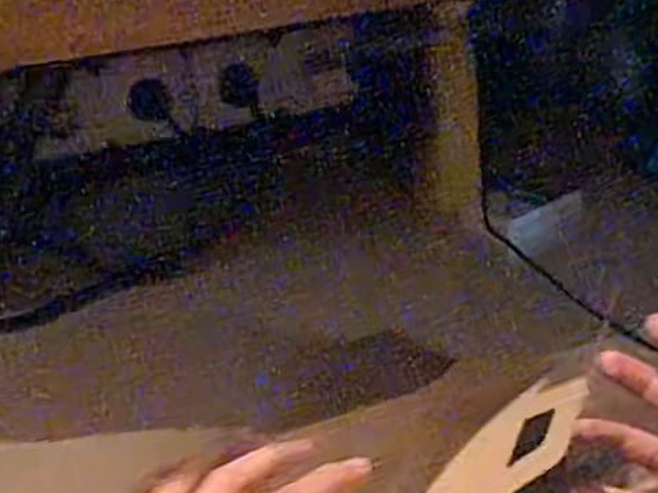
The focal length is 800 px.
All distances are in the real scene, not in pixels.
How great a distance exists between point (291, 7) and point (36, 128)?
0.24 m

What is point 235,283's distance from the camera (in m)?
0.71

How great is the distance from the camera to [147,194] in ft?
2.30

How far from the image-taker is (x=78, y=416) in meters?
0.68

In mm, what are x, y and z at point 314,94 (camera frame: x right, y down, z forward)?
(-12, -130, 684)

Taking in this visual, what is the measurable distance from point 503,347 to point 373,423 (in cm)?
12.7

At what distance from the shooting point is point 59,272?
0.68 m

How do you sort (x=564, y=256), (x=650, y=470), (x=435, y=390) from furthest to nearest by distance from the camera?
1. (x=435, y=390)
2. (x=564, y=256)
3. (x=650, y=470)

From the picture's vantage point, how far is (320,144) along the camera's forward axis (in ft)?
2.27

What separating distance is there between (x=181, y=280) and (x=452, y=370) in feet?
0.82

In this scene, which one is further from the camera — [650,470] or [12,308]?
[12,308]

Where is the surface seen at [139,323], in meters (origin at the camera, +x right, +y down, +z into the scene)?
(-0.166, 0.068, 0.699)

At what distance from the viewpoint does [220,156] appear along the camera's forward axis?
703mm

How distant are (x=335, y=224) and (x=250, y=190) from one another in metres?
0.08

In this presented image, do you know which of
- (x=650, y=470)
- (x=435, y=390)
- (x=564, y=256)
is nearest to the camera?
(x=650, y=470)

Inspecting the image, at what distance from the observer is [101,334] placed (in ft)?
2.27

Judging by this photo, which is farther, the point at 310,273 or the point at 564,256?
the point at 310,273

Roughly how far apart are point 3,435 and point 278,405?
0.23m

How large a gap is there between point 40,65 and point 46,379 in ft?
0.86

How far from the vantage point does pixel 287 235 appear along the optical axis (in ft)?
2.31

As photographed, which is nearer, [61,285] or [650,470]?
[650,470]

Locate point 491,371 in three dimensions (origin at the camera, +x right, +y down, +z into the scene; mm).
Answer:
(127, 98, 624)

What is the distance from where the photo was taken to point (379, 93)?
0.67 m
